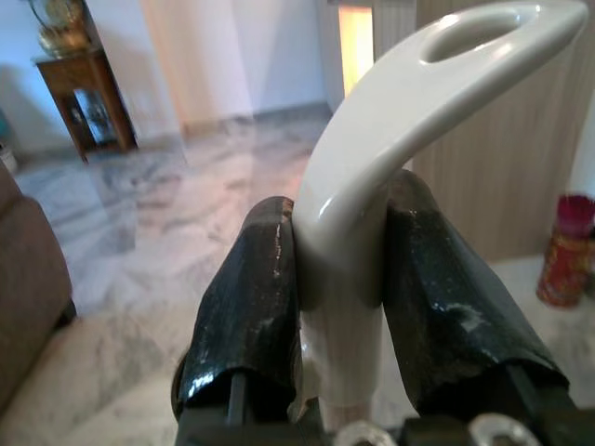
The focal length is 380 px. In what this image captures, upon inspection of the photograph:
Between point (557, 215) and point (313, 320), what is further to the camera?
point (557, 215)

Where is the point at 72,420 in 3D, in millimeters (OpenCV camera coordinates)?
(-561, 506, 943)

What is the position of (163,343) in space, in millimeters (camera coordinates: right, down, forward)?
(-395, 368, 1105)

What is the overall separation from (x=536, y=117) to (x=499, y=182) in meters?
0.18

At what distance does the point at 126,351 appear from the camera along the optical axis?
3.615ft

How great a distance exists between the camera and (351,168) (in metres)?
0.06

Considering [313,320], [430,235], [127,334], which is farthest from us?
[127,334]

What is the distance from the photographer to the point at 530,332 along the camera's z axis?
6.3 cm

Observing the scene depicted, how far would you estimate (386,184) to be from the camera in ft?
0.21

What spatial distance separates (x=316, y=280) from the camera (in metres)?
0.08

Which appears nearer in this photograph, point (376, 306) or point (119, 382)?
point (376, 306)

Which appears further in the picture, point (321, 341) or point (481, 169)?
point (481, 169)

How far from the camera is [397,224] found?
0.236 ft

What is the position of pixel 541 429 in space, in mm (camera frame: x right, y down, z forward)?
(43, 38, 67)

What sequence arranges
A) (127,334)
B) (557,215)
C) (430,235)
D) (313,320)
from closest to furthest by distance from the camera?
1. (430,235)
2. (313,320)
3. (557,215)
4. (127,334)

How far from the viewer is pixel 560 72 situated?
0.89 meters

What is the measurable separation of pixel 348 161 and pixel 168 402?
104.3 cm

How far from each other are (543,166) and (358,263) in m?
1.14

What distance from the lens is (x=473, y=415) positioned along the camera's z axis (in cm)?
6.6

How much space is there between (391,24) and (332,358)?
1.08 metres

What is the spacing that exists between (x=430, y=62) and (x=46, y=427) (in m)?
1.21

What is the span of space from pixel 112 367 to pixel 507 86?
122.9cm

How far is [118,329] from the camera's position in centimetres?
118.6
